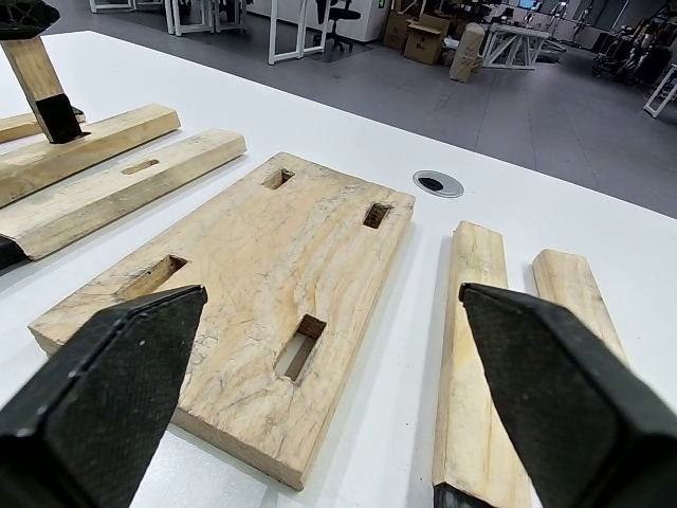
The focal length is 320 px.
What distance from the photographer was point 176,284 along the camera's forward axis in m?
0.173

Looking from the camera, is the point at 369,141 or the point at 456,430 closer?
the point at 456,430

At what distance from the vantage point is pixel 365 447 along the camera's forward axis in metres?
0.154

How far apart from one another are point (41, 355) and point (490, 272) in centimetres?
27.2

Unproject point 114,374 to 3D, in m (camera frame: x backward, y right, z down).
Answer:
(-0.060, -0.042, 0.019)

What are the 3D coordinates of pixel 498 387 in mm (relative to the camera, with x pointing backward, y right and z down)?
(-78, 39, 28)

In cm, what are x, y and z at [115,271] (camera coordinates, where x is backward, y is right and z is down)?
(-17.2, -11.8, -0.1)

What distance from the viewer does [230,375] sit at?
5.60 inches

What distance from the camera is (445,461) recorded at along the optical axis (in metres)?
0.136

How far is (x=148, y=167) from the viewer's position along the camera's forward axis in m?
0.258

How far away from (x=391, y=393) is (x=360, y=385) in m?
0.018

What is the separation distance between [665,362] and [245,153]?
0.402 m

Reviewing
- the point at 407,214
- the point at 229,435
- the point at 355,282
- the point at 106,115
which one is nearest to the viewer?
the point at 229,435

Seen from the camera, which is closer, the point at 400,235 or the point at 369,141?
the point at 400,235

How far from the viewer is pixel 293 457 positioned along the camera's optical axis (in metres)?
0.124

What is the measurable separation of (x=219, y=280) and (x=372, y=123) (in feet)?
1.254

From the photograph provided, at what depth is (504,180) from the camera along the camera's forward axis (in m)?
0.400

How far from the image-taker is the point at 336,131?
1.393ft

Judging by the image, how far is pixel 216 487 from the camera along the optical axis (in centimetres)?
13.3

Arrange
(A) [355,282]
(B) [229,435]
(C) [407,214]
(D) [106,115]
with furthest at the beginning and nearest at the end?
(D) [106,115]
(C) [407,214]
(A) [355,282]
(B) [229,435]

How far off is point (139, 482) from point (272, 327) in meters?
0.099

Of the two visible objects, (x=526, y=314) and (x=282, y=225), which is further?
(x=282, y=225)

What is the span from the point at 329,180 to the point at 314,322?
155 mm
